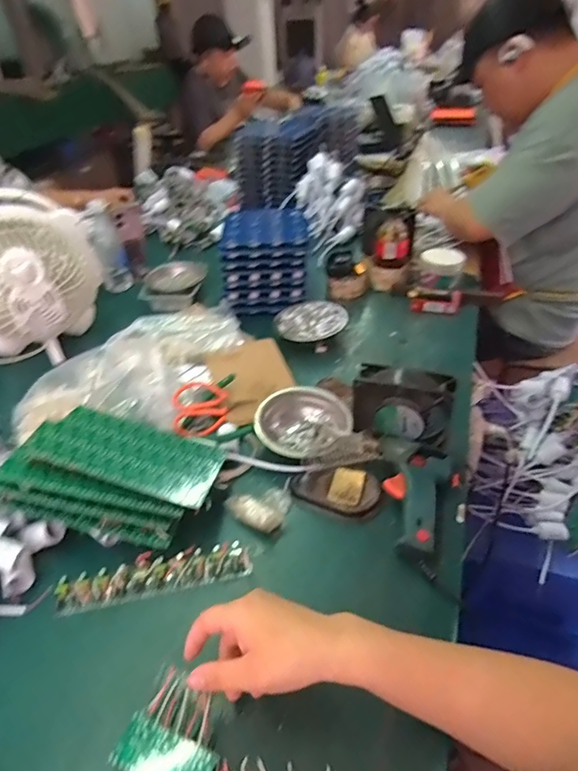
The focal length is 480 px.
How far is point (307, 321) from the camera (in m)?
0.861
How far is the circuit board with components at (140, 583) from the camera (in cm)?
51.2
